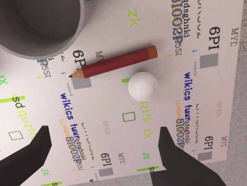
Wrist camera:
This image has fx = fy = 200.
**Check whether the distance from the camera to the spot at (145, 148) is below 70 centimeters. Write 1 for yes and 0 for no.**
1

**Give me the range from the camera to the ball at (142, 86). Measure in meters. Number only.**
0.251

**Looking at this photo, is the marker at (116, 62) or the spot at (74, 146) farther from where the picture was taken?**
spot at (74, 146)

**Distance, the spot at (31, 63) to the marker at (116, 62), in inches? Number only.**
4.5

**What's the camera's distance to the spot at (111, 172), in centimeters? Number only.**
36.9

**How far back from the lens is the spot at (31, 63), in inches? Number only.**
10.5

